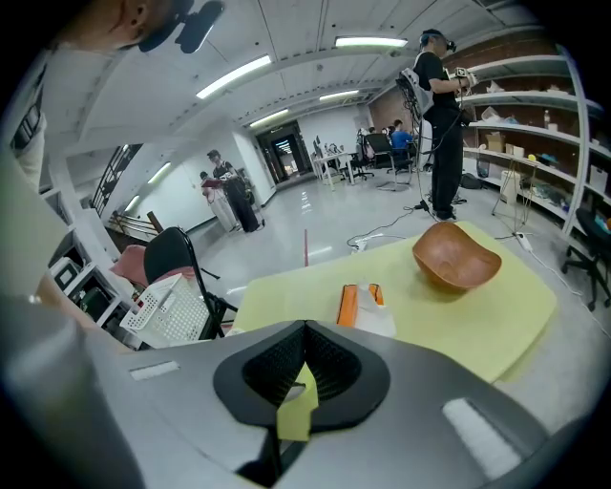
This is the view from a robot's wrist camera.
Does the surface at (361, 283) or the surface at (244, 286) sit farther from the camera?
the surface at (244, 286)
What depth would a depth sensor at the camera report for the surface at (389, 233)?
1.23 m
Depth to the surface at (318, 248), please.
1.42 m
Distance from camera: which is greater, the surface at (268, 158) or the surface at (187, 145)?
the surface at (268, 158)
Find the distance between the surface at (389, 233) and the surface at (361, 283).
1.18 m
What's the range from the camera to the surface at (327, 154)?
2.85 m
